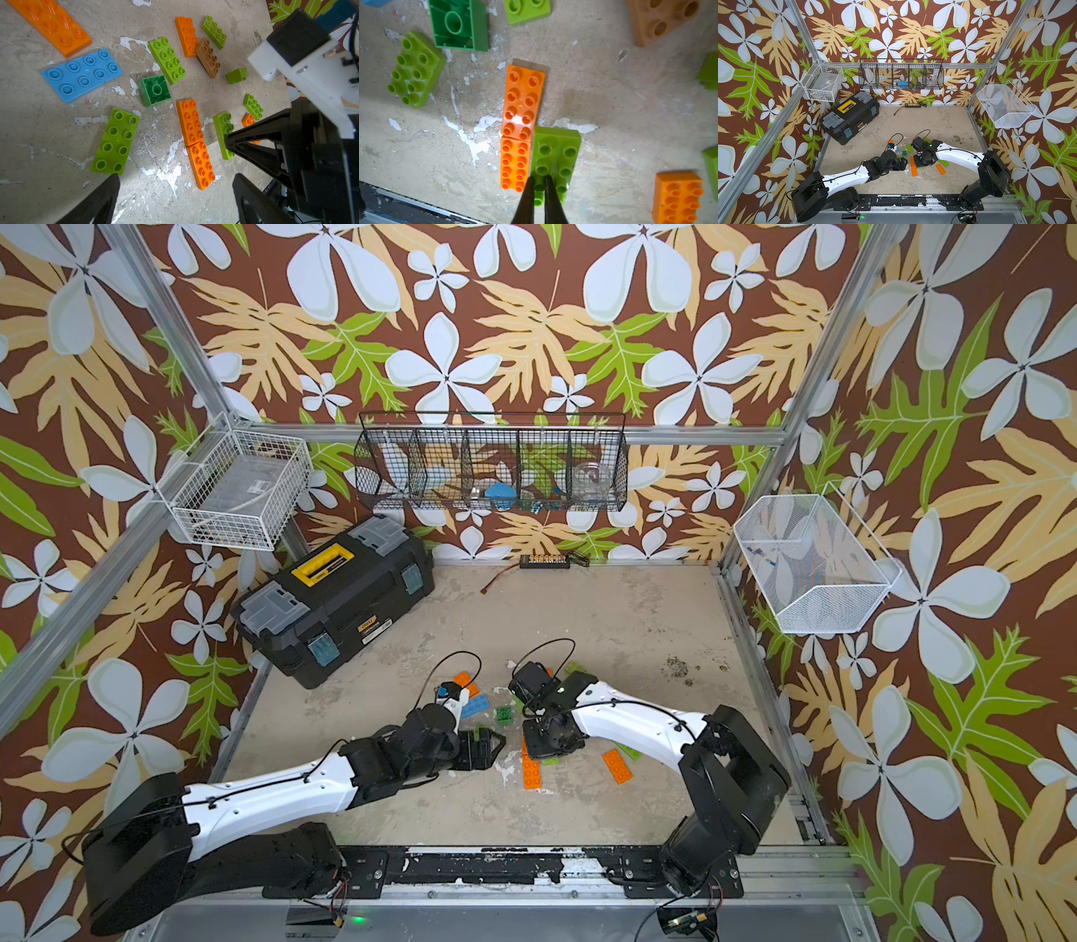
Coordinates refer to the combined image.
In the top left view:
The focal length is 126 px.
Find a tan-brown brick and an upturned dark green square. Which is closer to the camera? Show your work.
Tan-brown brick: pixel (207, 57), depth: about 21.8 cm
Upturned dark green square: pixel (155, 90), depth: about 16.5 cm
Depths: 16.5 < 21.8
Answer: upturned dark green square
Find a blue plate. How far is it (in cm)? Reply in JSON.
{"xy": [81, 75], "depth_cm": 12.8}
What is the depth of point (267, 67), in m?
0.11
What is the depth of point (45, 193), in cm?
11.0
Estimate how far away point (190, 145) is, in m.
0.20
